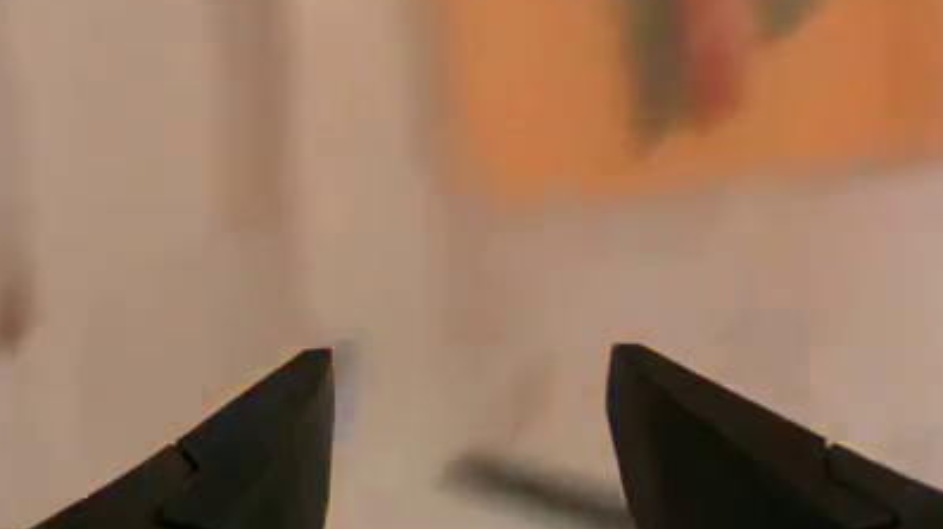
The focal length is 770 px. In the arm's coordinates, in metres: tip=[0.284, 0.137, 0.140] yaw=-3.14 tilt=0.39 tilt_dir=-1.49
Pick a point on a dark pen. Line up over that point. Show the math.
Dark pen: at (547, 494)
Spot straight below the gripper: (441, 317)
Gap right in the image ≈ 0.036 m
Gap up in the image ≈ -0.060 m
Image right, in the arm's axes = (cos(yaw), sin(yaw)) = (cos(-3.14), sin(-3.14)) = (-1.000, -0.002)
Image up, in the arm's axes = (-sin(yaw), cos(yaw)) = (0.002, -1.000)
Move = gap right * image right + gap up * image up = 0.036 * (-1.000, -0.002) + (-0.060) * (0.002, -1.000) = (-0.036, 0.060) m
New position = tip + move = (0.284, 0.137) + (-0.036, 0.060) = (0.248, 0.197) m
Distance to move = sqrt((-0.036)^2 + 0.060^2) = 0.070 m
Lined up to begin with (within 0.02 m)? 0.070 >= 0.02, so no
